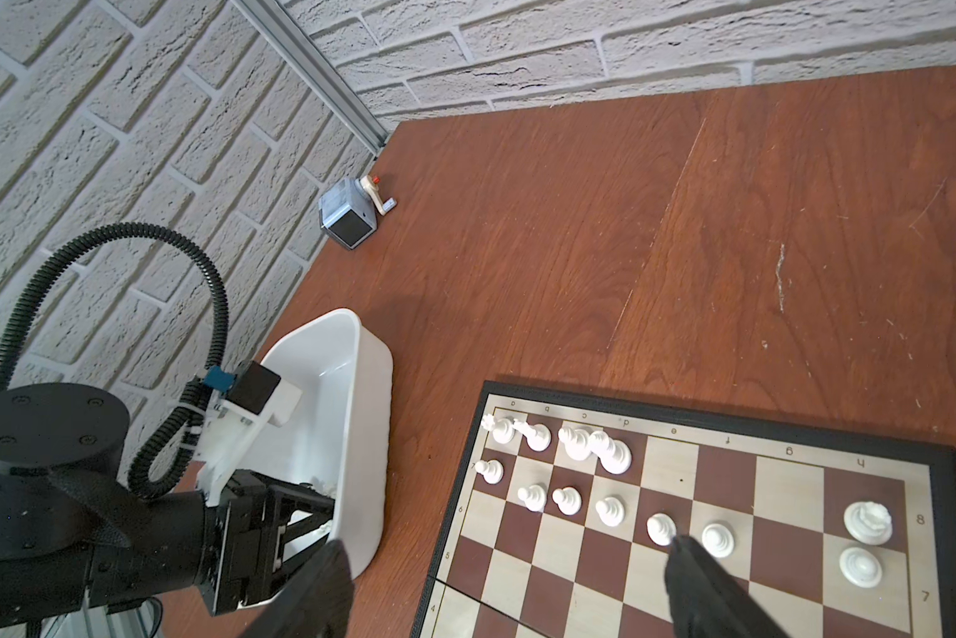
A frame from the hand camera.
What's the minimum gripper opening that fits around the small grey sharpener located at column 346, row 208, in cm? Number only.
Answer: 8
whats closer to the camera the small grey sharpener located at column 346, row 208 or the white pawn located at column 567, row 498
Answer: white pawn
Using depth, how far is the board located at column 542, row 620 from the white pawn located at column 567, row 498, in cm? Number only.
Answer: 7
